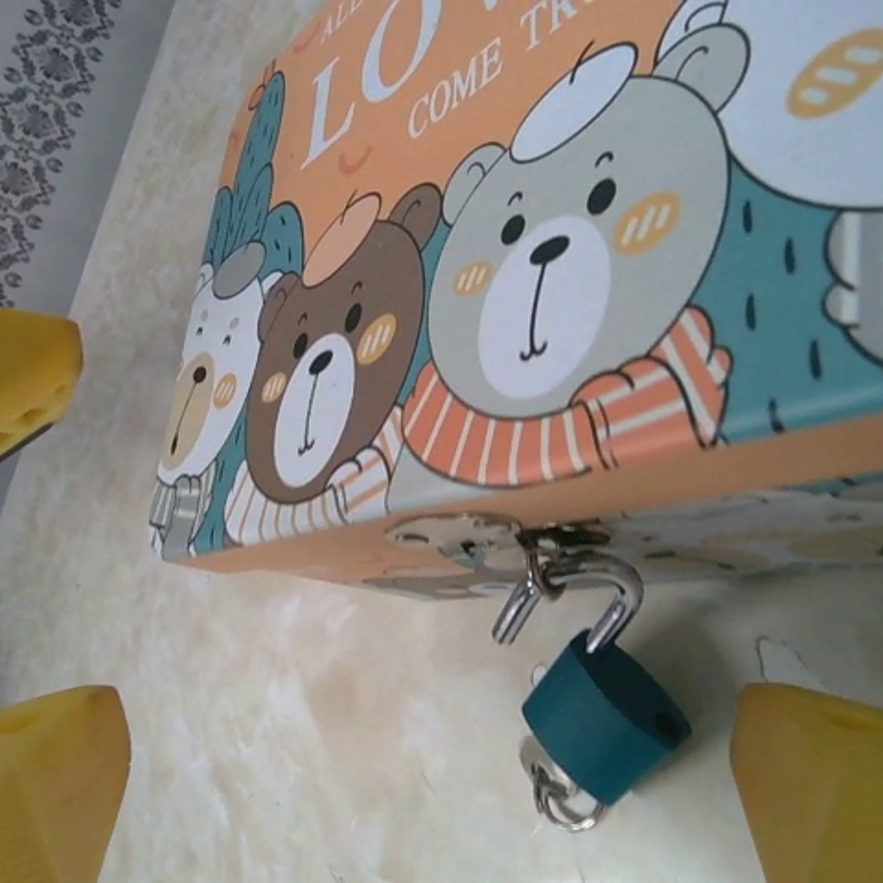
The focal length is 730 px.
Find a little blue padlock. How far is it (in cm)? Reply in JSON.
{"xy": [600, 716], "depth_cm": 12.4}
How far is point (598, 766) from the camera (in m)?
0.126
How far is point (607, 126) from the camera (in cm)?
8.5
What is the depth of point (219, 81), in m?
0.487
